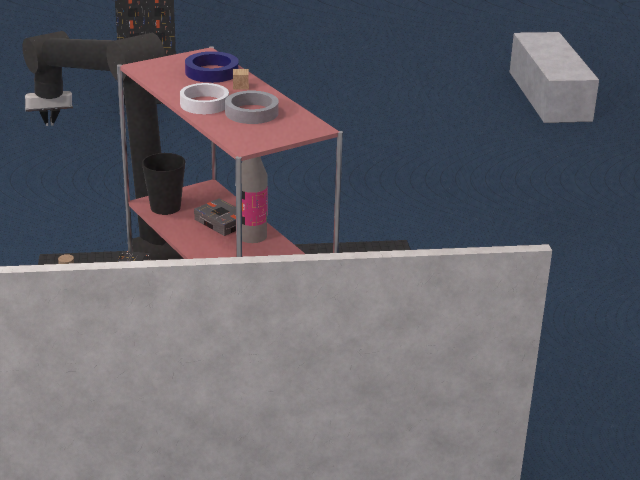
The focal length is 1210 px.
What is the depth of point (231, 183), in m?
4.727
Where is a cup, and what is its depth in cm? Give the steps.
Position in the image: (164, 181)
Edges: (163, 153), (163, 214)
Size in the image = 214 − 153 = 61 px
Real size ≈ 13.0 cm
Depth = focal length × real size / size in the image = 1210 × 13.0 / 61 = 257.9 cm
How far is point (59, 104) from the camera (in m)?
3.091
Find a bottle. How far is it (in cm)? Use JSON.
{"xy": [254, 201], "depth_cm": 238.4}
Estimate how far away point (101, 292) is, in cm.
187.4
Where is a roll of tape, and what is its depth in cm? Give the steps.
Position in the image: (251, 113)
Edges: (225, 107), (278, 107)
Size in the image = 278 − 225 = 53 px
Real size ≈ 9.6 cm
Depth = focal length × real size / size in the image = 1210 × 9.6 / 53 = 219.2 cm
